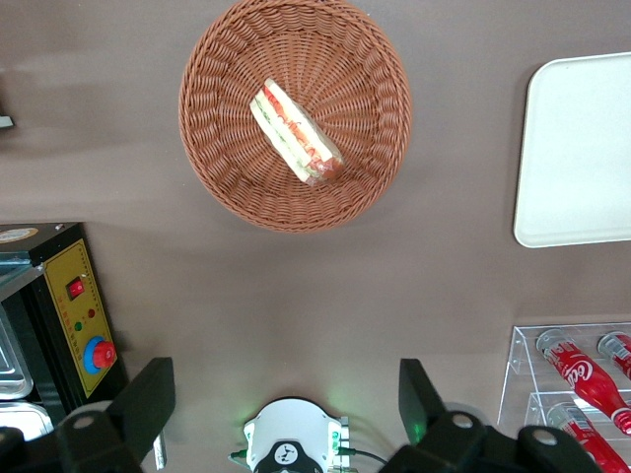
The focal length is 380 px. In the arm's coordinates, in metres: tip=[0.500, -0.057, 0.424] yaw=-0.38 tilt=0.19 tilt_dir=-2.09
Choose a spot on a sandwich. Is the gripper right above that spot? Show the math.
Sandwich: pixel (295, 133)
Where the gripper would land: (315, 176)
Error right in the image ≈ -0.020 m
Error up in the image ≈ 0.069 m
Image right, in the arm's axes = (cos(yaw), sin(yaw)) = (cos(-0.38), sin(-0.38)) = (0.929, -0.371)
Image up, in the arm's axes = (-sin(yaw), cos(yaw)) = (0.371, 0.929)
Move = error right × image right + error up × image up = -0.020 × (0.929, -0.371) + 0.069 × (0.371, 0.929) = (0.007, 0.072) m
New position = tip + move = (0.500, -0.057) + (0.007, 0.072) = (0.507, 0.015) m
Length of the move = √(0.007² + 0.072²) = 0.072 m
Lined up (within 0.02 m)? 0.072 ≥ 0.02, so no
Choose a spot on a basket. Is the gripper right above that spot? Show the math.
Basket: pixel (222, 148)
Where the gripper would land: (315, 176)
Error right in the image ≈ -0.130 m
Error up in the image ≈ 0.044 m
Image right, in the arm's axes = (cos(yaw), sin(yaw)) = (cos(-0.38), sin(-0.38)) = (0.929, -0.371)
Image up, in the arm's axes = (-sin(yaw), cos(yaw)) = (0.371, 0.929)
Move = error right × image right + error up × image up = -0.130 × (0.929, -0.371) + 0.044 × (0.371, 0.929) = (-0.104, 0.089) m
New position = tip + move = (0.500, -0.057) + (-0.104, 0.089) = (0.396, 0.032) m
Length of the move = √((-0.104)² + 0.089²) = 0.137 m
Lined up (within 0.02 m)? 0.137 ≥ 0.02, so no
